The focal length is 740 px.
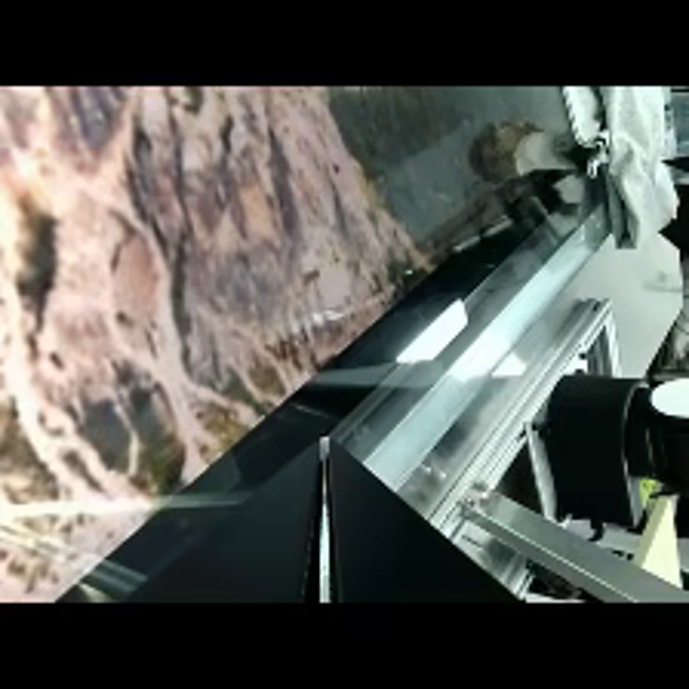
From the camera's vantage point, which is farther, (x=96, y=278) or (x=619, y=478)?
(x=619, y=478)

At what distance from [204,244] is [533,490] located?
0.43 metres

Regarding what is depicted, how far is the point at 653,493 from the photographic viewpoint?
762 mm

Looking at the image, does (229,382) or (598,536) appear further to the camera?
(598,536)

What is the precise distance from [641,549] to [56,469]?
78.0 cm

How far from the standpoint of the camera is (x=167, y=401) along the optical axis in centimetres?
38.7

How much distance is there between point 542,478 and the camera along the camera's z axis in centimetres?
69.4

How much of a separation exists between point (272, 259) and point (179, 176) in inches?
3.19

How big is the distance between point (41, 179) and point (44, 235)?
2.4cm

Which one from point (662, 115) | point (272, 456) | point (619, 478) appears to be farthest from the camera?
point (662, 115)

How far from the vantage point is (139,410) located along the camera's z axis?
1.225ft

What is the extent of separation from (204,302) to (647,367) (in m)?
0.80

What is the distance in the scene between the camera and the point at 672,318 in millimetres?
1097

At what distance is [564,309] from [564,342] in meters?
0.05

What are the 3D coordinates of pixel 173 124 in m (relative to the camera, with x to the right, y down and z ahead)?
(-0.075, -0.118, 0.377)

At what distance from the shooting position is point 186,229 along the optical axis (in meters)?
0.39

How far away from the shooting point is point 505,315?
2.171 feet

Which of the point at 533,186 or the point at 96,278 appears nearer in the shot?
the point at 96,278

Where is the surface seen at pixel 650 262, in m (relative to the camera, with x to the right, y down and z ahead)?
(0.448, -0.127, 1.003)

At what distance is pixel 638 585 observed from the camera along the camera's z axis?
0.47 meters

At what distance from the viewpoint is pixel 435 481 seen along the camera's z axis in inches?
23.31

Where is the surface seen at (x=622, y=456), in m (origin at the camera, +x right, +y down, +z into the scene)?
(0.266, 0.089, 0.651)

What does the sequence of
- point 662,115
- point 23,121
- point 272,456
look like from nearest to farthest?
1. point 23,121
2. point 272,456
3. point 662,115
